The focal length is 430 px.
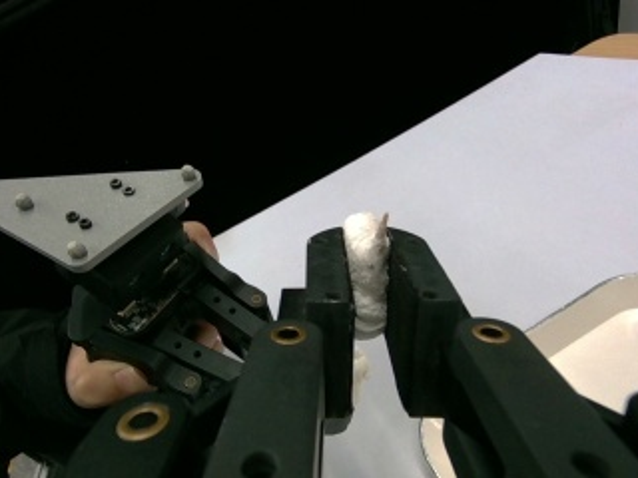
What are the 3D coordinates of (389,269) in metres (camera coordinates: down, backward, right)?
(0.007, -0.098, 0.016)

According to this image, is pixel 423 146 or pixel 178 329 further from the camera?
pixel 423 146

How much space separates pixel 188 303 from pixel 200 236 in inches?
1.54

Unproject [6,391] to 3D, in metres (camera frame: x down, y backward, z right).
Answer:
(0.097, -0.275, -0.198)

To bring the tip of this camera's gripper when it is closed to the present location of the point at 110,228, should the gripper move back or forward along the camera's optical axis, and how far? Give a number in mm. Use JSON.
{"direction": "forward", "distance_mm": 49}

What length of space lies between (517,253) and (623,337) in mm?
87

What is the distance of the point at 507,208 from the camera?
1.067 feet

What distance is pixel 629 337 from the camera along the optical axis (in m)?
0.207

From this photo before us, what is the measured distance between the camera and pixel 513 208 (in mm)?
322

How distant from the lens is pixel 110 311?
0.639 feet

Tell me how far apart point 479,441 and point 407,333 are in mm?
23

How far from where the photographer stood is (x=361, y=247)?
10.6cm

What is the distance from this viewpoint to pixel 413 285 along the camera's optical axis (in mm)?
80

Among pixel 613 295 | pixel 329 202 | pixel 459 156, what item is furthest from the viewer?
pixel 329 202

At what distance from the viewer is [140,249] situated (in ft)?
0.585

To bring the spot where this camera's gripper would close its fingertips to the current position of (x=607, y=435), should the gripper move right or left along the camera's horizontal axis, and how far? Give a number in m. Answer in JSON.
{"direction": "right", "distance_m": 0.023}

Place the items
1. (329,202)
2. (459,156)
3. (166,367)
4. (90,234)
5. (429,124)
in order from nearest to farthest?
(90,234), (166,367), (459,156), (329,202), (429,124)

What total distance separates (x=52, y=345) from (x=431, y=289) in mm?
245

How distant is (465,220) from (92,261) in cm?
26.7

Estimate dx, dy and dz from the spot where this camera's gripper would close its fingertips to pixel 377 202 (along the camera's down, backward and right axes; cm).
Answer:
(-4.2, -30.1, 4.6)

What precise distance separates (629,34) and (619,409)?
0.507 meters

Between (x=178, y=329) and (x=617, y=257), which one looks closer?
(x=178, y=329)

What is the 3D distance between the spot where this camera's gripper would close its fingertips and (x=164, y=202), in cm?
9.3

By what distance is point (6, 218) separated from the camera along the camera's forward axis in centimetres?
16.1

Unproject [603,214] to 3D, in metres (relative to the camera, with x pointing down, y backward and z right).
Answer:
(-0.016, -0.278, 0.185)

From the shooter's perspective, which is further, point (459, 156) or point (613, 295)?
point (459, 156)

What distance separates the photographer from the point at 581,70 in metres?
0.445
